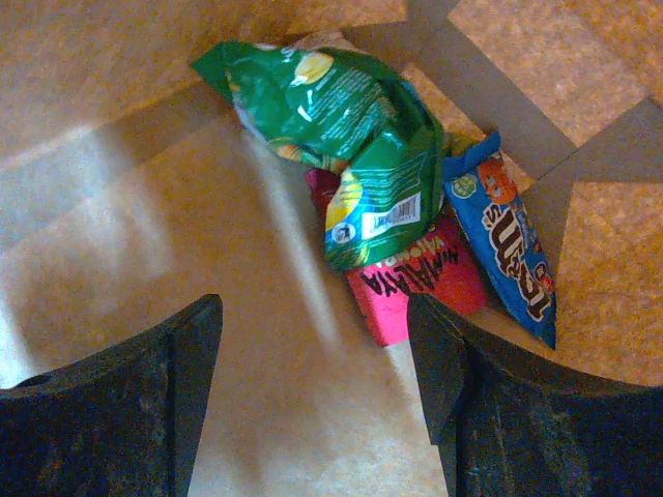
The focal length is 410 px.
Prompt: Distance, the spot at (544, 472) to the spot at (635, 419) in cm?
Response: 2.3

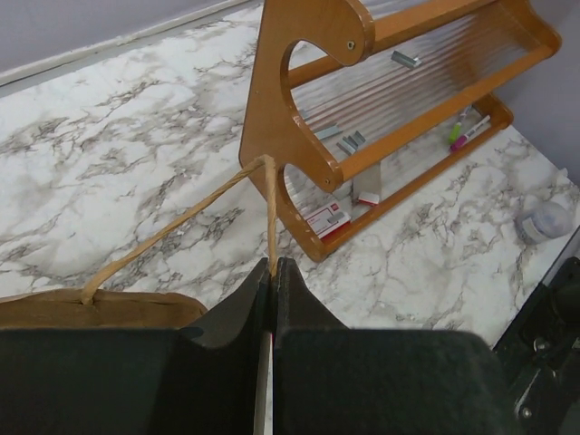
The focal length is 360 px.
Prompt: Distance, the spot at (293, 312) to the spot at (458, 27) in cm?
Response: 59.7

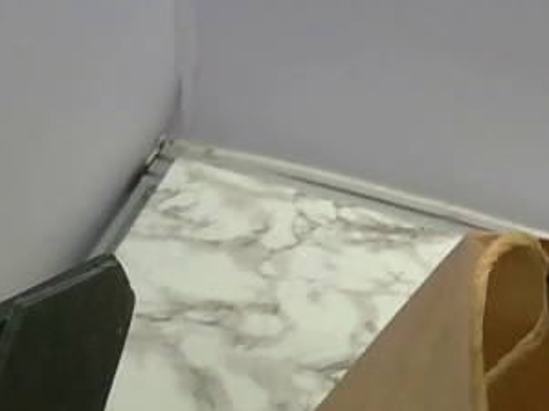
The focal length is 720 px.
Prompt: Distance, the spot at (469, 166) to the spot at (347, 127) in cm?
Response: 13.8

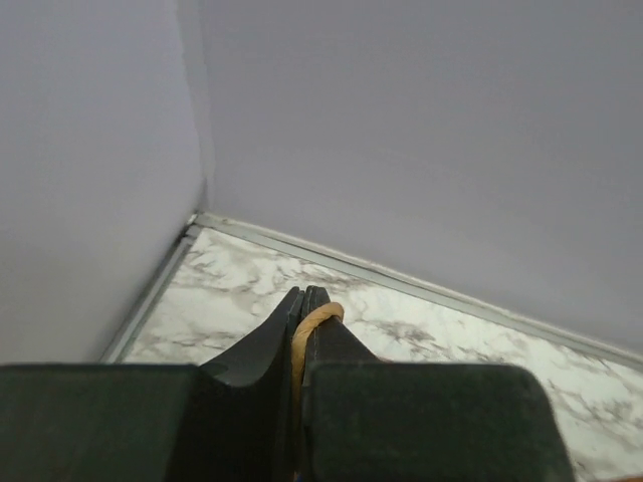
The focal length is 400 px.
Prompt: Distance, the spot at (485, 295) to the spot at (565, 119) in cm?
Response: 35.9

